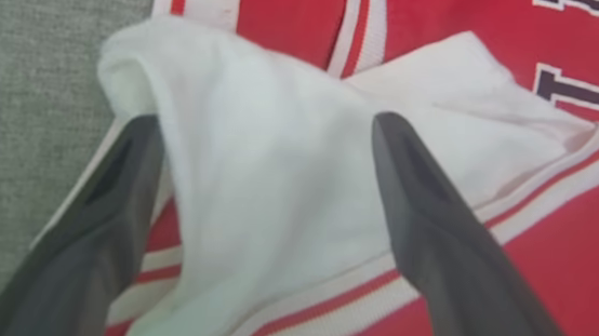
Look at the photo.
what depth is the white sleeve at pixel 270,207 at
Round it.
It's roughly 13 centimeters from the lens.

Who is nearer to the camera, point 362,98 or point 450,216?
Point 450,216, I think.

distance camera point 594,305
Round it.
Roughly 18 centimeters from the viewpoint.

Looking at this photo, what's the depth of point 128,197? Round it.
Looks like 9 centimeters.

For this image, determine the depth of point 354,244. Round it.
It's 14 centimeters away.

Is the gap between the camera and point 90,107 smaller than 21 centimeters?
Yes.

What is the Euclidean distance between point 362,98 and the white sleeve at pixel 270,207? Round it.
~4 centimeters

